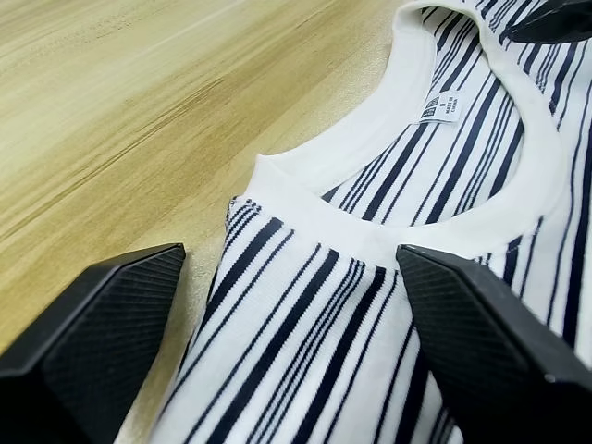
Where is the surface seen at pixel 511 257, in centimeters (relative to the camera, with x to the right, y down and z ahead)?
(8.1, 0.7, 10.6)

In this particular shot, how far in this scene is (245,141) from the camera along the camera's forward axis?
13.7 centimetres

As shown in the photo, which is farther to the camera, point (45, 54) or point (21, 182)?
point (45, 54)

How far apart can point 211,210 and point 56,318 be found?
6.8cm

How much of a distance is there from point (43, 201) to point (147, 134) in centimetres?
5.2

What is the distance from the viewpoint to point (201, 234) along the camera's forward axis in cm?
10.9

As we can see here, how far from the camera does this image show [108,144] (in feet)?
0.432

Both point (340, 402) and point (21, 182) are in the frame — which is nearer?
point (340, 402)

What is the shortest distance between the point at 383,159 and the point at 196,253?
9.4 cm

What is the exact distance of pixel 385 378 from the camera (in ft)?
0.275

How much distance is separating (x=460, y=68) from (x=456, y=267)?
0.508 feet

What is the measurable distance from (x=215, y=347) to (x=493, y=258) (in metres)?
0.105

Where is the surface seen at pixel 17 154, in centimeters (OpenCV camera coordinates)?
(-12.8, -3.8, 12.6)

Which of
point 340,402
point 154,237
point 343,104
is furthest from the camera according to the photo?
point 343,104

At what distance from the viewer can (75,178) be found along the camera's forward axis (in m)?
0.121

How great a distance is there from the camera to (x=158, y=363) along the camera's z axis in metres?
0.083

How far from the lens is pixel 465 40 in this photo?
0.581 ft

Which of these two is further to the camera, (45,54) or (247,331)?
(45,54)

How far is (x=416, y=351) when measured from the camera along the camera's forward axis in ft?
0.286

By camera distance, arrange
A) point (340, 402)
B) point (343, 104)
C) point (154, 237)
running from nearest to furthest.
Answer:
point (340, 402) < point (154, 237) < point (343, 104)

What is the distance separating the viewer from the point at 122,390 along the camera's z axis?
6.6cm

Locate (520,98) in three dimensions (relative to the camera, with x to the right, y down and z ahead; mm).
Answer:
(119, -75, 150)

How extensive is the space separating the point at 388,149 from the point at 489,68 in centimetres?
9.5
